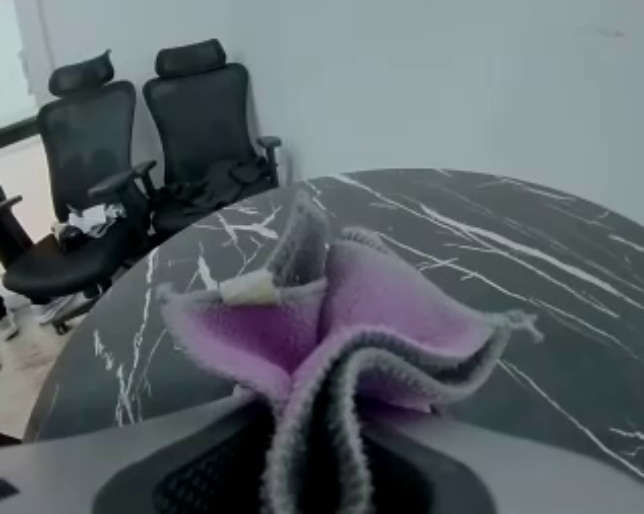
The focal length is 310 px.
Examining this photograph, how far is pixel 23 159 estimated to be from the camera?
120.0 centimetres

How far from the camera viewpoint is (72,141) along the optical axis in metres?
1.014

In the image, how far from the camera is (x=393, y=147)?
2.560 ft

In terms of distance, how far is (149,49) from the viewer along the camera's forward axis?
1.154 metres

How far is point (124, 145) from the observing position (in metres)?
1.061

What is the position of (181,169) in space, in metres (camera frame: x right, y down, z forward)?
(-0.649, -0.407, 1.301)

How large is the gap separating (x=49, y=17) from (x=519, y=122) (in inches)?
72.97

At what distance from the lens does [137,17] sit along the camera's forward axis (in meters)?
1.062

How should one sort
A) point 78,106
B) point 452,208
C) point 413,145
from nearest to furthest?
1. point 452,208
2. point 413,145
3. point 78,106

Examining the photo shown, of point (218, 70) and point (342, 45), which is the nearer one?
point (342, 45)

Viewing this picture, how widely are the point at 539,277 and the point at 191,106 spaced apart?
1455mm

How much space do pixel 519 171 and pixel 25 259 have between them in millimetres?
1571

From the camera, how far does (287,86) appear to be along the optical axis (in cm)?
108.5

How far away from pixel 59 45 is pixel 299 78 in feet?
3.858

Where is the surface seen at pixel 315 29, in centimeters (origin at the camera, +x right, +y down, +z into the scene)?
(-0.9, -72.2, 83.5)

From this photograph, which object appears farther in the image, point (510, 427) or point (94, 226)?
point (94, 226)

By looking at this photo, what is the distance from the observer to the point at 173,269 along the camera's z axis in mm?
353

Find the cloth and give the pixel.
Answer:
[332,330]
